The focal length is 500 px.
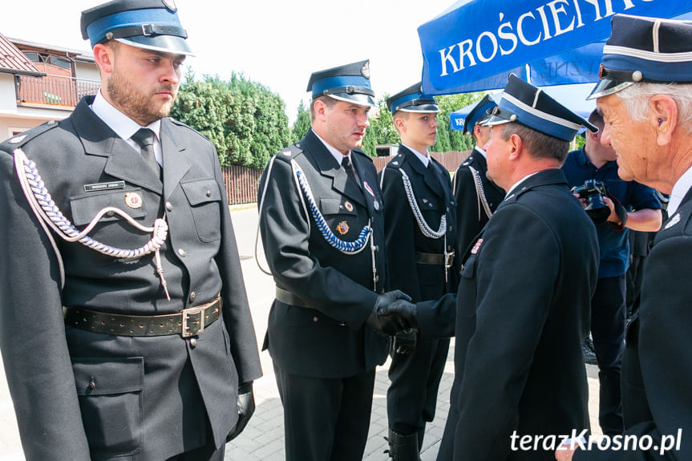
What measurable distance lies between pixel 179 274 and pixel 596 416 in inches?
133

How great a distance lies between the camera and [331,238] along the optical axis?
8.47 feet

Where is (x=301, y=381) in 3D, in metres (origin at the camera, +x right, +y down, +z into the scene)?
(-0.22, 0.76, 2.55)

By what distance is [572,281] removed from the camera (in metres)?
1.68

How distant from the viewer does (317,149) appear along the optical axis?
108 inches

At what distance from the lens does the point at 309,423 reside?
2482mm

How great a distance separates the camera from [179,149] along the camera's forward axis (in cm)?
203

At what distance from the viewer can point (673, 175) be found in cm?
131

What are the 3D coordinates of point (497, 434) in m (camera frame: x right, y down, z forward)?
(0.47, 0.64, 1.58)

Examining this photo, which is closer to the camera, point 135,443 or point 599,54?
point 135,443

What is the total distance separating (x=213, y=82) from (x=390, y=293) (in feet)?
66.3

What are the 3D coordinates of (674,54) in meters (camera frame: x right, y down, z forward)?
(0.83, -0.44, 1.27)

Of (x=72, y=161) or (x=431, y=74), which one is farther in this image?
(x=431, y=74)

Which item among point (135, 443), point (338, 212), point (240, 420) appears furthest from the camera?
point (338, 212)

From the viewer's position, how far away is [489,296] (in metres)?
1.62

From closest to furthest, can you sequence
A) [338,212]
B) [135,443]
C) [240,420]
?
[135,443]
[240,420]
[338,212]

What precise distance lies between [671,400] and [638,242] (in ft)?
16.1

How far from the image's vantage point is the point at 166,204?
6.06ft

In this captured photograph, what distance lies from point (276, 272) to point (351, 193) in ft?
2.01

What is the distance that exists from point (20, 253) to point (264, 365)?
3.61m

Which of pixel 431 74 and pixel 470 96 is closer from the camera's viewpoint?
pixel 431 74

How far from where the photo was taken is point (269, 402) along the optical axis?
411cm

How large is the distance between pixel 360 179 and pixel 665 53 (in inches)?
69.6
